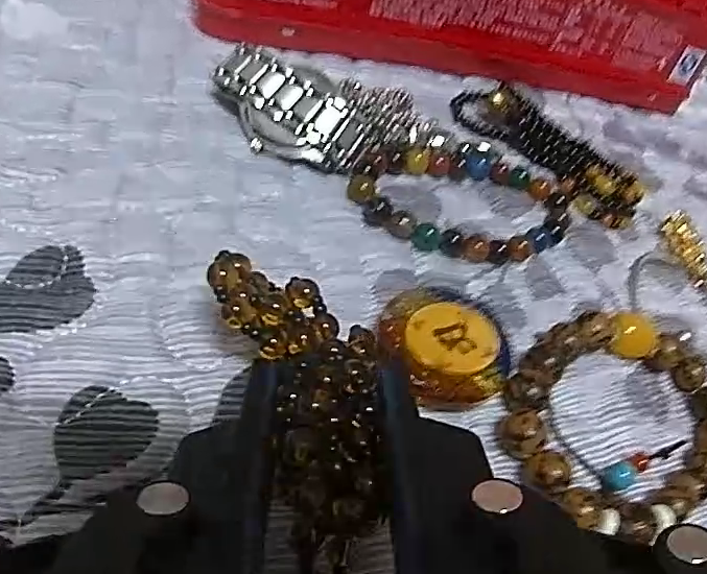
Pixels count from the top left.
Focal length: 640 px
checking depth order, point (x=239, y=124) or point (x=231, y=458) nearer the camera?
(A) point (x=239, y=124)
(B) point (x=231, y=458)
(B) point (x=231, y=458)
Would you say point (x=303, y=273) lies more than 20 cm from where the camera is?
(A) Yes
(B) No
(B) No
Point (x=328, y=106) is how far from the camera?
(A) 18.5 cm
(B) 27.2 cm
(A) 18.5 cm
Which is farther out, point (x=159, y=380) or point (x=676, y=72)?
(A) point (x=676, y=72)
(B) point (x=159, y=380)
(A) point (x=676, y=72)
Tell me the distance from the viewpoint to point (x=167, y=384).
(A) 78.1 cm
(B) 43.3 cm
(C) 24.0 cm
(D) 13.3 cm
(D) 13.3 cm
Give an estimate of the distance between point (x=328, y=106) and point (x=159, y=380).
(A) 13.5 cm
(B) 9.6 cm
(B) 9.6 cm
